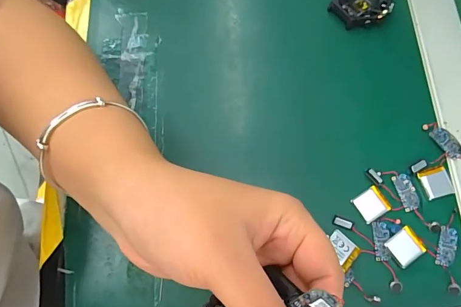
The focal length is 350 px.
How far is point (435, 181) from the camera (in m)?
0.261
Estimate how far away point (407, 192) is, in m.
0.260
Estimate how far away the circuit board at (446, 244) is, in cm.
25.0
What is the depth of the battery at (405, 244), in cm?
24.8
